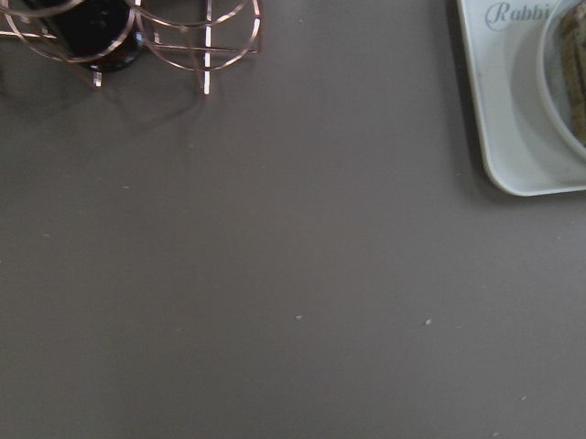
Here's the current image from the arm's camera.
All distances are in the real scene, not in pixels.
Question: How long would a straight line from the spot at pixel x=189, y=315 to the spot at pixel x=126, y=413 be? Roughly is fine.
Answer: Roughly 89 millimetres.

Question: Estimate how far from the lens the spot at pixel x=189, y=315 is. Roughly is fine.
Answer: Roughly 344 millimetres.

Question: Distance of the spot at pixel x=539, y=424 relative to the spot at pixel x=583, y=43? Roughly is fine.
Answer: About 335 millimetres.

